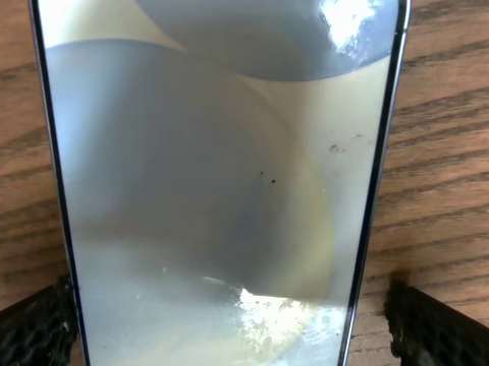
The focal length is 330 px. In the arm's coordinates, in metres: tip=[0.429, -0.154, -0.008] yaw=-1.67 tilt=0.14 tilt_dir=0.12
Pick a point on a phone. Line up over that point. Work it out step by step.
Phone: pixel (219, 98)
Going straight down, the gripper lands at: (233, 300)
Error right in the image: about -0.004 m
Error up in the image: about 0.057 m
Image right, in the arm's axes = (cos(yaw), sin(yaw)) = (cos(-1.67), sin(-1.67)) = (-0.099, -0.995)
Image up, in the arm's axes = (-sin(yaw), cos(yaw)) = (0.995, -0.099)
Move = error right * image right + error up * image up = -0.004 * (-0.099, -0.995) + 0.057 * (0.995, -0.099) = (0.057, -0.002) m
New position = tip + move = (0.429, -0.154) + (0.057, -0.002) = (0.486, -0.156) m
Length of the move = sqrt(0.057^2 + (-0.002)^2) = 0.057 m
Lined up to begin with (within 0.02 m)? 0.057 >= 0.02, so no
